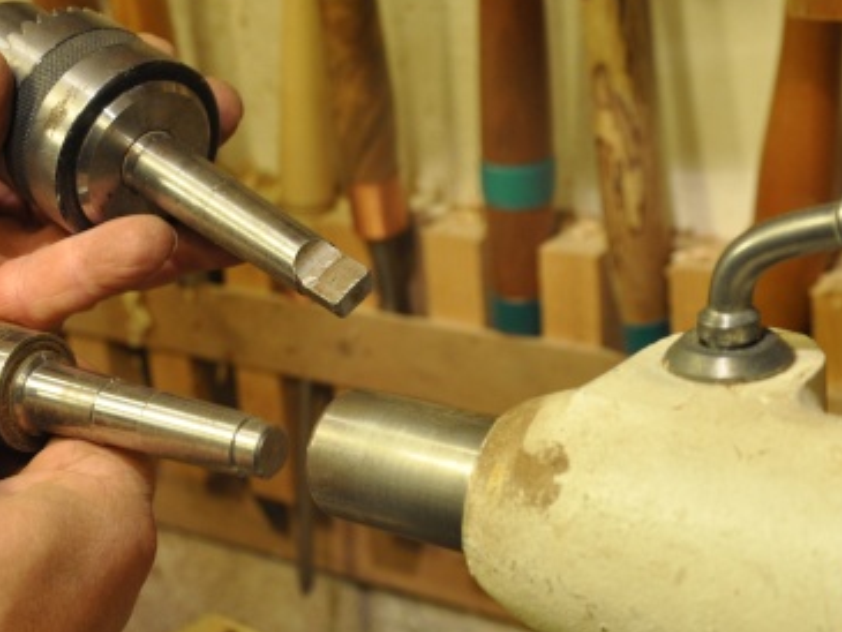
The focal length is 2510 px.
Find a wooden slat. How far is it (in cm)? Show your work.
Pixel: (351, 349)
Endpoints: (70, 321), (610, 367)
Size in pixels = √((610 − 70)² + (367 − 321)²) = 542 px
Real size ≈ 26.2 cm
Distance = focal length × real size ÷ size in pixels = 2510 × 26.2 ÷ 542 = 121.3 cm
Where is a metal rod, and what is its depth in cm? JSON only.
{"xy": [102, 407], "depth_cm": 72.4}
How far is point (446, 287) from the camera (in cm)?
118.1
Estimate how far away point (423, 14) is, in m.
1.181
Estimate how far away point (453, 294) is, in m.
1.180
